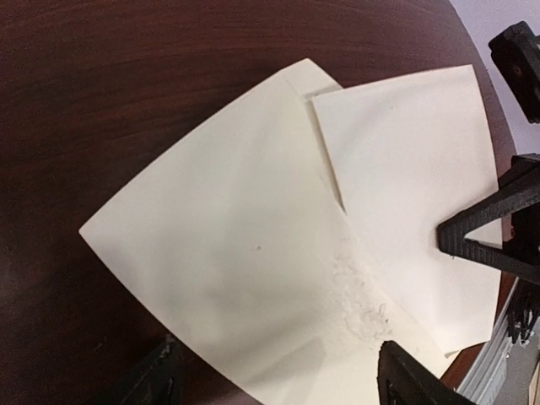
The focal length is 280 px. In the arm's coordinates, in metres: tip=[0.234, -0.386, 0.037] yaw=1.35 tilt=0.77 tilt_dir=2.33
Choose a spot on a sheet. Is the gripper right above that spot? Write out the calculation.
Sheet: pixel (407, 138)
Where the gripper would land: (248, 339)
Error right in the picture ≈ 0.064 m
Error up in the picture ≈ 0.094 m
Picture right, in the arm's axes = (cos(yaw), sin(yaw)) = (cos(1.35), sin(1.35)) = (0.219, 0.976)
Picture up, in the arm's axes = (-sin(yaw), cos(yaw)) = (-0.976, 0.219)
Move = error right · picture right + error up · picture up = 0.064 · (0.219, 0.976) + 0.094 · (-0.976, 0.219) = (-0.078, 0.083) m
New position = tip + move = (0.234, -0.386) + (-0.078, 0.083) = (0.156, -0.303) m
Distance to move = √((-0.078)² + 0.083²) = 0.114 m
Lined up (within 0.02 m)? 0.114 ≥ 0.02, so no
